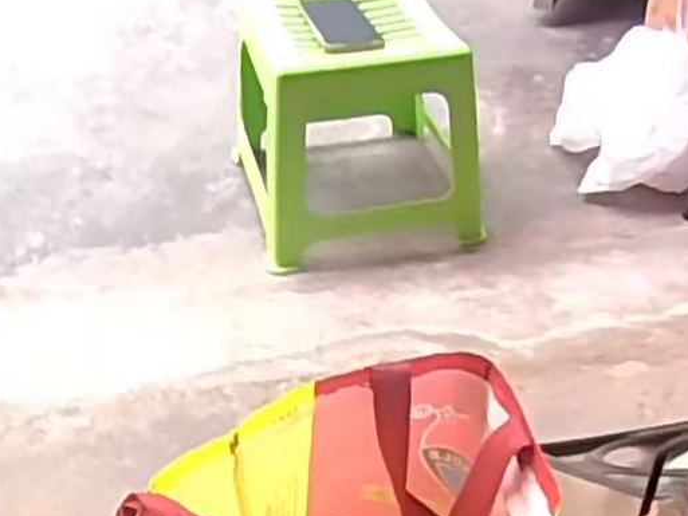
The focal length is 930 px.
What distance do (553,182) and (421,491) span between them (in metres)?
0.724

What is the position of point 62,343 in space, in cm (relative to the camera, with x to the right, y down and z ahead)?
(-34.5, 10.5, 115.5)

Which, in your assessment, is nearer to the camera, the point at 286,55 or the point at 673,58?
the point at 286,55

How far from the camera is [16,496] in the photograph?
0.921 m

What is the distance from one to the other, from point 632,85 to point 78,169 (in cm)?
82.4

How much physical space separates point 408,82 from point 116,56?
0.800 metres

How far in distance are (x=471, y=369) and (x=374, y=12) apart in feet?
2.282

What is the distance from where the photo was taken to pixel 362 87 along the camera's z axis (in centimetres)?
115.8

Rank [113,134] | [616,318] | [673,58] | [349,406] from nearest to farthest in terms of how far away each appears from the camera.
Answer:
[349,406] → [616,318] → [673,58] → [113,134]

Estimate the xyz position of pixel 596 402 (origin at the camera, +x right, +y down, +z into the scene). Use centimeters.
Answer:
(26.9, 15.5, 98.9)

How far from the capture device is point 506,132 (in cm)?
144.1

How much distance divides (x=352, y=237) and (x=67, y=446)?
44.6cm

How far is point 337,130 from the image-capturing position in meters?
1.406

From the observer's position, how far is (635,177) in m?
1.266

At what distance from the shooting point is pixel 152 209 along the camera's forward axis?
4.398ft

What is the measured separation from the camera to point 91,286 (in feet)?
3.967

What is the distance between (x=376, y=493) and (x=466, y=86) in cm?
54.7

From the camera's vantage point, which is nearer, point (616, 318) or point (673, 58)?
point (616, 318)

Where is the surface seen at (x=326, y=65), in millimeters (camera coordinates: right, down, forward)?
(-20, -224, 1080)

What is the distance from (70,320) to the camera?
117.4 cm

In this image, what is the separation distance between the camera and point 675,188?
129.1 cm

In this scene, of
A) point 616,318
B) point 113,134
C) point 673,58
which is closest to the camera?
point 616,318

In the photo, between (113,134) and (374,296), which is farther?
(113,134)
